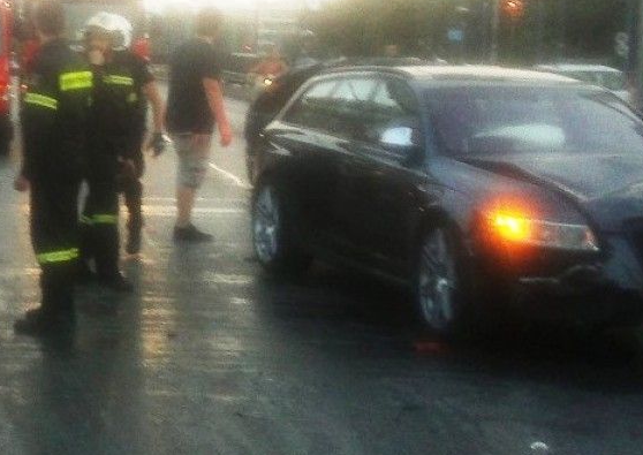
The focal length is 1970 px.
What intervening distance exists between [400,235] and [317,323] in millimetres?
720

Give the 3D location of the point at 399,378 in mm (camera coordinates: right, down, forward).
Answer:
(372, 722, 9410)

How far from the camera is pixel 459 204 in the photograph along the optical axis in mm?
10238

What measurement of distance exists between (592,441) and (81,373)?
2661 millimetres

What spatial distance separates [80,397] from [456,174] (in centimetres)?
273

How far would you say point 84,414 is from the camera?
8380mm

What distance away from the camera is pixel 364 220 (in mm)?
11601

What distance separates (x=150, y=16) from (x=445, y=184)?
3296 centimetres

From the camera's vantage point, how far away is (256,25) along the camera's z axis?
73.8 m

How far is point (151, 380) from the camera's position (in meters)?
9.25

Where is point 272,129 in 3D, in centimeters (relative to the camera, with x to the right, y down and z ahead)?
(-34, -68, 1371)

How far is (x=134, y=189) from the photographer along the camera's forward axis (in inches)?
552

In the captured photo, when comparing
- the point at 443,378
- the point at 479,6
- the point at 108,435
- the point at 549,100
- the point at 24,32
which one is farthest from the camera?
the point at 479,6

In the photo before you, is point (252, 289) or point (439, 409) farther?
point (252, 289)

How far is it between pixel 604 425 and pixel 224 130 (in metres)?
7.22

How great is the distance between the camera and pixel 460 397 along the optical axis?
891cm

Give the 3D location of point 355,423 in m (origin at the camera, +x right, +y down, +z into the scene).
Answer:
(0.14, 0.82, 8.27)

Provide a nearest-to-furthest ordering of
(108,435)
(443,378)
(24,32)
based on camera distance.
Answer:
1. (108,435)
2. (443,378)
3. (24,32)

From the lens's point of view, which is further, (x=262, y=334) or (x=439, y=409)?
(x=262, y=334)

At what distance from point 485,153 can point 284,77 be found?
10.2 metres

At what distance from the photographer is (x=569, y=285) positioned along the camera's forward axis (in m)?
9.63

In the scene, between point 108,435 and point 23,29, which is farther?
point 23,29

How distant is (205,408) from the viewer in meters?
8.59
